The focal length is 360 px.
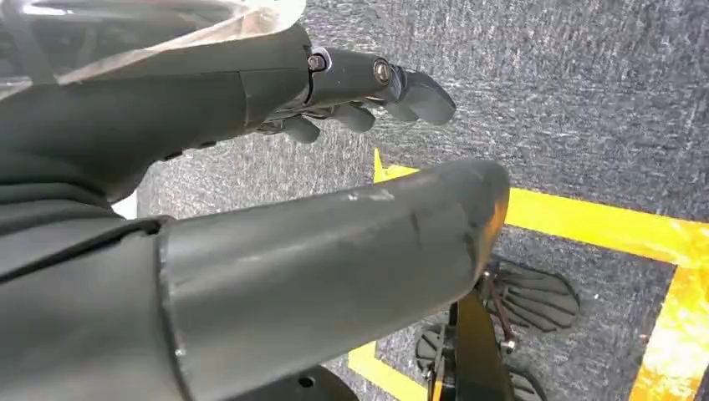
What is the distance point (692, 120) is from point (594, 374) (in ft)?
1.293

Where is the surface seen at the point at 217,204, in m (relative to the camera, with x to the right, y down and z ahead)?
(-0.429, 0.004, 1.149)

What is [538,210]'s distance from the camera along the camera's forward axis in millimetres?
595

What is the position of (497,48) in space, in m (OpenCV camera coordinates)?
(0.245, -0.265, 0.616)

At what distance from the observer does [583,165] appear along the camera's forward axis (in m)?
0.553

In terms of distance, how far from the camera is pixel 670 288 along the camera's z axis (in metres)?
0.501

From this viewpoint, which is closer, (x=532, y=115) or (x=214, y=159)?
(x=532, y=115)

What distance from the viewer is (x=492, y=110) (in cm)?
62.9

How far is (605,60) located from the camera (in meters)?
0.526

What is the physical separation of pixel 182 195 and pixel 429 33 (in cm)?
98.8

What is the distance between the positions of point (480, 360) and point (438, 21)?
59.0cm

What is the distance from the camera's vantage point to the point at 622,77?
1.692 ft

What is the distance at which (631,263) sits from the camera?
0.525 m

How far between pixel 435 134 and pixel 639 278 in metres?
0.394

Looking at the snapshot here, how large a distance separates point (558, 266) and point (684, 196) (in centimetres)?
18.9

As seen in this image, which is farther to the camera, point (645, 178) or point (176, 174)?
point (176, 174)

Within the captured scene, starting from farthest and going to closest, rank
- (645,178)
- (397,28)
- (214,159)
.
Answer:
(214,159)
(397,28)
(645,178)

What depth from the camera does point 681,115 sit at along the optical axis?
1.579 ft

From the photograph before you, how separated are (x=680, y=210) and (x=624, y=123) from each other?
0.458 feet

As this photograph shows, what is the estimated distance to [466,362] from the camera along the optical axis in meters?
0.356

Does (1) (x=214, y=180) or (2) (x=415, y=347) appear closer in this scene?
(2) (x=415, y=347)

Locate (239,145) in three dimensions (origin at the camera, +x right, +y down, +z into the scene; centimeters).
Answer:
(-33.5, -16.8, 106.9)

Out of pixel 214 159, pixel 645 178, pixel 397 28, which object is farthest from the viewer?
pixel 214 159
